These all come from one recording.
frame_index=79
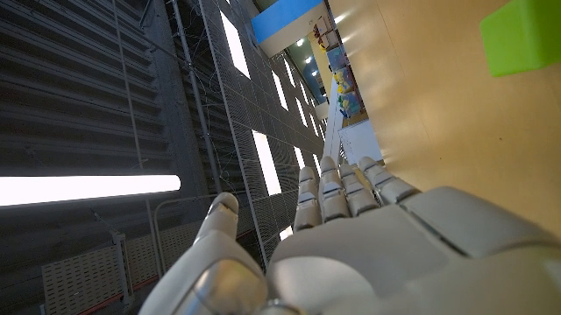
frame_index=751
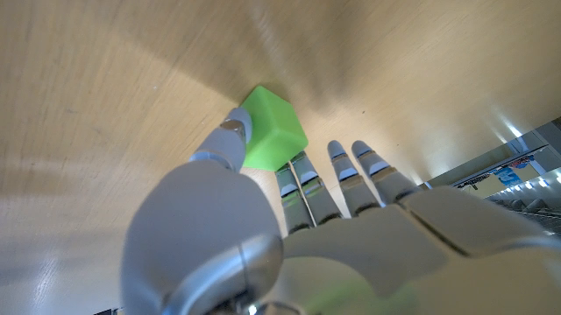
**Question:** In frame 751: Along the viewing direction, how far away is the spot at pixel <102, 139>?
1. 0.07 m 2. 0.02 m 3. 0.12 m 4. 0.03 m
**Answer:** 3

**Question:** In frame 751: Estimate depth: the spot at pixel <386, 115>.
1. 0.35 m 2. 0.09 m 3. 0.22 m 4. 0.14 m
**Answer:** 3

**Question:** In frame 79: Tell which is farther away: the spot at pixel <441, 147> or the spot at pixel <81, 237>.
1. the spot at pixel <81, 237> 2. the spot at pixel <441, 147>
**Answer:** 1

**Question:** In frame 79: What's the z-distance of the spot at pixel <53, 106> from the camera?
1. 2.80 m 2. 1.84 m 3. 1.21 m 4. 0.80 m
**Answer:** 2

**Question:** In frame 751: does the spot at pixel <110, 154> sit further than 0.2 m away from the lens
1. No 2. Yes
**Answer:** 1

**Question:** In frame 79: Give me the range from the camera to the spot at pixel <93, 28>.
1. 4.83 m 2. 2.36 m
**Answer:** 2

